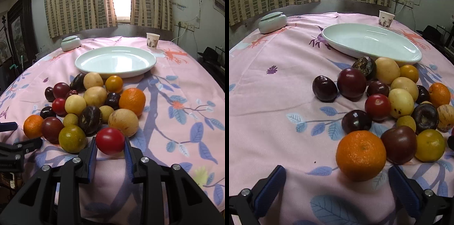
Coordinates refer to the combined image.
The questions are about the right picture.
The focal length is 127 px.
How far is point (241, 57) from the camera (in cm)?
25.3
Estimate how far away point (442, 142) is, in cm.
10.4
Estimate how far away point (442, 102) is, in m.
0.144
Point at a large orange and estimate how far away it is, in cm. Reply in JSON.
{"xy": [361, 155], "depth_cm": 9.5}
